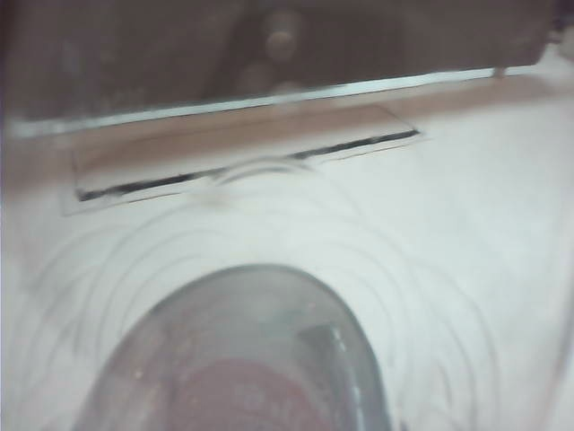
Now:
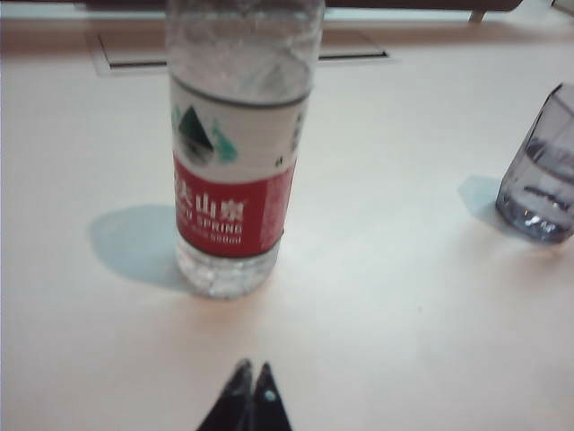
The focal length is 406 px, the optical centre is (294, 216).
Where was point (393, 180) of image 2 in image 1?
[480, 342]
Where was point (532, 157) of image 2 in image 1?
out of view
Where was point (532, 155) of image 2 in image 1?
out of view
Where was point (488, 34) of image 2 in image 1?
[521, 91]
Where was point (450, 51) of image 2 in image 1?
[488, 118]
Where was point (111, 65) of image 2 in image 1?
[84, 198]
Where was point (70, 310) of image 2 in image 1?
out of view
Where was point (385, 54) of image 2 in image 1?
[417, 130]
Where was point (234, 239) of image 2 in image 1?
out of view
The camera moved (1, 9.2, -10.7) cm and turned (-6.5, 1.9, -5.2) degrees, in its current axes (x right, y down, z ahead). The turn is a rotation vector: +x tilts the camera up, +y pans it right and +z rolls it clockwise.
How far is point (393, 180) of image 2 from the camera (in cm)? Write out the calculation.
Match in image 1: (480, 342)
Lens distortion: small
With the camera's turn undone = (480, 342) rotated by (6.5, -1.9, 5.2) degrees = (449, 307)
Shift in y = 307 - 180 = 127 px
Pixels from centre = 307 - 216 = 91 px
Depth = (focal length * move down - pixels from centre * move ahead) / shift = (406 * 9.2 - 91 * (-10.7)) / 127 = (3735.2 - (-973.7)) / 127 = 4708.9 / 127 = 37.1 cm
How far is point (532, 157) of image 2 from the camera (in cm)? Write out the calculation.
Match in image 1: out of view, so can't triangulate
Depth ≈ 31.4 cm
